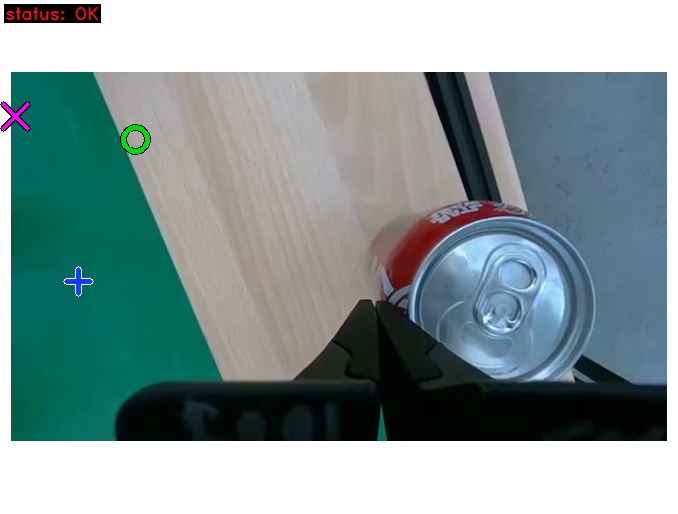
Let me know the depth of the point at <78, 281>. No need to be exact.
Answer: It's about 265 mm away.
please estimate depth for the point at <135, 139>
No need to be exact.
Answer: Estimated at 208 mm.
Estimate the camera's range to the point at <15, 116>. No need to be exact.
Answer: Its depth is about 257 mm.
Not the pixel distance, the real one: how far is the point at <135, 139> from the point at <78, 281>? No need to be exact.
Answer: Roughly 138 mm in a straight line.
